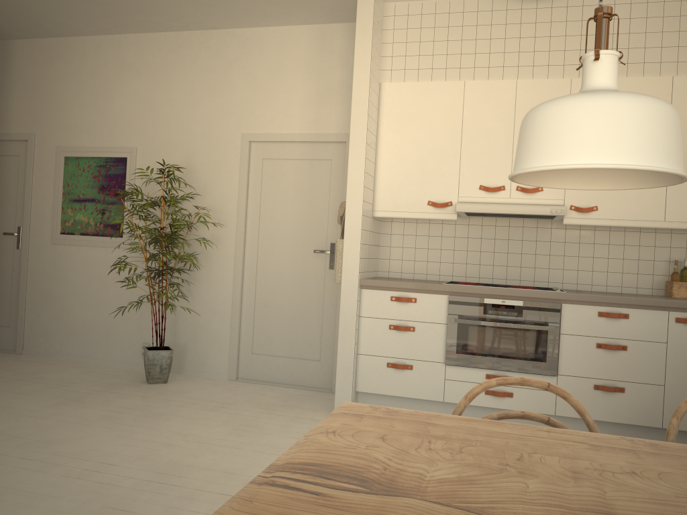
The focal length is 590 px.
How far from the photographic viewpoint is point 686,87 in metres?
3.71

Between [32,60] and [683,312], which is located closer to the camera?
[683,312]

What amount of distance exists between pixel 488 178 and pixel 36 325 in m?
4.18

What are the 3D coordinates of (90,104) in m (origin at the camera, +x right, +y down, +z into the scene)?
(-2.25, -1.32, 5.28)

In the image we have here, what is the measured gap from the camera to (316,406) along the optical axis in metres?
4.23

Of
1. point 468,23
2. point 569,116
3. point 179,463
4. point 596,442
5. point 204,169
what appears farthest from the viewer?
point 204,169

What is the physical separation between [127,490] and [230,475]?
0.47 meters

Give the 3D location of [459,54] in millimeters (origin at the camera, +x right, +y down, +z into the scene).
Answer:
(802, -1368, 4099)

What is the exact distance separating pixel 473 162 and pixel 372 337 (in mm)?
1376

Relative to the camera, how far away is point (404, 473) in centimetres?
95

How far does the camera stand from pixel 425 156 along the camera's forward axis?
4.14 meters

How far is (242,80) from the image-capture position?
4.89 meters

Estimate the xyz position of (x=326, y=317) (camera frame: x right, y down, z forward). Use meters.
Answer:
(-0.14, 0.51, 4.70)

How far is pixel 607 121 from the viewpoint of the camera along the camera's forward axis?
73 centimetres

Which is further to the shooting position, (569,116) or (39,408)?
(39,408)

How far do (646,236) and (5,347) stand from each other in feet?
18.0

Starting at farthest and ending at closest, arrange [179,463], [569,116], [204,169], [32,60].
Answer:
[32,60], [204,169], [179,463], [569,116]

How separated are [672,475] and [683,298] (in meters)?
3.19

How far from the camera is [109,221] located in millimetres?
5196

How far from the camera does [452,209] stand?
13.4 feet

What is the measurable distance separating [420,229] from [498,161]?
31.1 inches

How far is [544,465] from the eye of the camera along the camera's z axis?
3.34 ft

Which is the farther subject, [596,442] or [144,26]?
[144,26]
